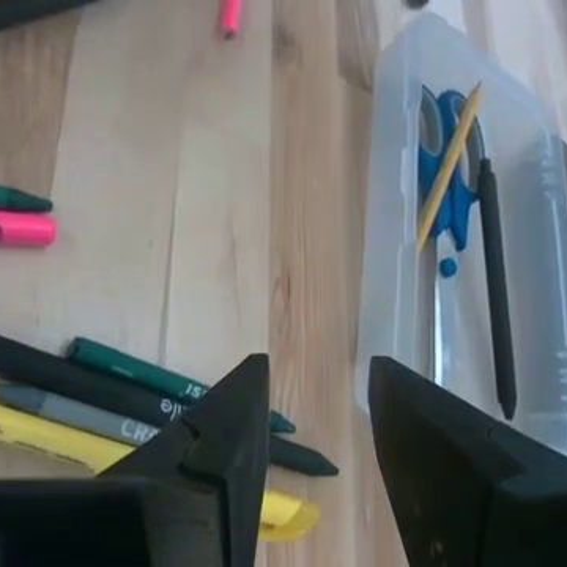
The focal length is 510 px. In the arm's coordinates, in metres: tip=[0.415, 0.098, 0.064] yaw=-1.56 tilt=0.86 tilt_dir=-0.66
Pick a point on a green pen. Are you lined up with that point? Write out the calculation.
Green pen: at (169, 383)
Going straight down, the gripper lands at: (175, 394)
Gap right in the picture ≈ -0.003 m
Gap up in the picture ≈ 0.004 m
Picture right, in the arm's axes = (cos(yaw), sin(yaw)) = (cos(-1.56), sin(-1.56)) = (0.011, -1.000)
Picture up, in the arm's axes = (-sin(yaw), cos(yaw)) = (1.000, 0.011)
Move = gap right × picture right + gap up × picture up = -0.003 × (0.011, -1.000) + 0.004 × (1.000, 0.011) = (0.004, 0.003) m
New position = tip + move = (0.415, 0.098) + (0.004, 0.003) = (0.419, 0.101) m
Length of the move = √(0.004² + 0.003²) = 0.005 m
Lined up (within 0.02 m)? 0.005 < 0.02, so yes
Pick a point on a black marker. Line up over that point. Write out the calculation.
Black marker: at (68, 378)
Going straight down, the gripper lands at: (175, 394)
Gap right in the picture ≈ -0.034 m
Gap up in the picture ≈ 0.003 m
Picture right, in the arm's axes = (cos(yaw), sin(yaw)) = (cos(-1.56), sin(-1.56)) = (0.011, -1.000)
Picture up, in the arm's axes = (-sin(yaw), cos(yaw)) = (1.000, 0.011)
Move = gap right × picture right + gap up × picture up = -0.034 × (0.011, -1.000) + 0.003 × (1.000, 0.011) = (0.003, 0.034) m
New position = tip + move = (0.415, 0.098) + (0.003, 0.034) = (0.418, 0.132) m
Length of the move = √(0.003² + 0.034²) = 0.034 m
Lined up already (within 0.02 m)? 0.034 ≥ 0.02, so no
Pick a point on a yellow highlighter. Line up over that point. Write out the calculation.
Yellow highlighter: at (68, 433)
Going straight down, the gripper lands at: (175, 394)
Gap right in the picture ≈ -0.033 m
Gap up in the picture ≈ -0.012 m
Picture right, in the arm's axes = (cos(yaw), sin(yaw)) = (cos(-1.56), sin(-1.56)) = (0.011, -1.000)
Picture up, in the arm's axes = (-sin(yaw), cos(yaw)) = (1.000, 0.011)
Move = gap right × picture right + gap up × picture up = -0.033 × (0.011, -1.000) + (-0.012) × (1.000, 0.011) = (-0.012, 0.033) m
New position = tip + move = (0.415, 0.098) + (-0.012, 0.033) = (0.403, 0.131) m
Length of the move = √((-0.012)² + 0.033²) = 0.035 m
Lined up already (within 0.02 m)? 0.035 ≥ 0.02, so no
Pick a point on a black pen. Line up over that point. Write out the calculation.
Black pen: at (495, 268)
Going straight down, the gripper lands at: (175, 394)
Gap right in the picture ≈ 0.181 m
Gap up in the picture ≈ 0.075 m
Picture right, in the arm's axes = (cos(yaw), sin(yaw)) = (cos(-1.56), sin(-1.56)) = (0.011, -1.000)
Picture up, in the arm's axes = (-sin(yaw), cos(yaw)) = (1.000, 0.011)
Move = gap right × picture right + gap up × picture up = 0.181 × (0.011, -1.000) + 0.075 × (1.000, 0.011) = (0.077, -0.180) m
New position = tip + move = (0.415, 0.098) + (0.077, -0.180) = (0.492, -0.082) m
Length of the move = √(0.077² + (-0.180)²) = 0.196 m
Lined up already (within 0.02 m)? 0.196 ≥ 0.02, so no
